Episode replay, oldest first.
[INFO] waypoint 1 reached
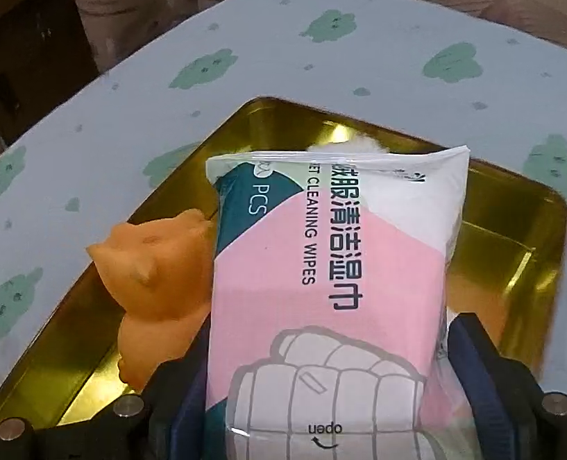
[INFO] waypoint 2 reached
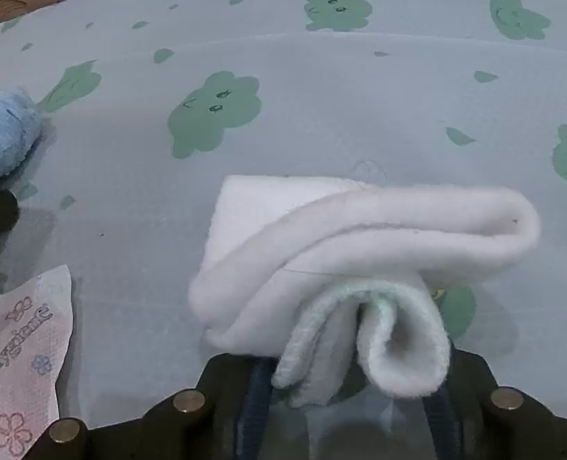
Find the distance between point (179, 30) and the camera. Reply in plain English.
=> Point (179, 30) sits about 0.267 m away.
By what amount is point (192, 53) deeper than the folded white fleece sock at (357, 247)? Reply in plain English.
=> 0.166 m farther.
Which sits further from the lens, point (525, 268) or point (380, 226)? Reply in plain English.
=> Looks like point (525, 268).
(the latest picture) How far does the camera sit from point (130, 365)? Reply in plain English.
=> 0.130 m.
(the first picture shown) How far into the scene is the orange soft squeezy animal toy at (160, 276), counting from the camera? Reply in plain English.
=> The orange soft squeezy animal toy at (160, 276) sits about 0.144 m away.
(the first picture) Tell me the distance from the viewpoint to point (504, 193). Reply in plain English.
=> 0.185 m.
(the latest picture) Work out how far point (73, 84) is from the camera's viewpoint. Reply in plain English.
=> 0.249 m or so.
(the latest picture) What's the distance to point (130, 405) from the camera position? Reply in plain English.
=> Close to 0.121 m.
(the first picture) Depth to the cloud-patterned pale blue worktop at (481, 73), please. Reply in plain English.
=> Approximately 0.306 m.
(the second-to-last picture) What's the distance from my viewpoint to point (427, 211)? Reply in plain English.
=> It's roughly 0.116 m from the lens.
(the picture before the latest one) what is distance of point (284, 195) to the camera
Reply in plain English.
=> Close to 0.123 m.
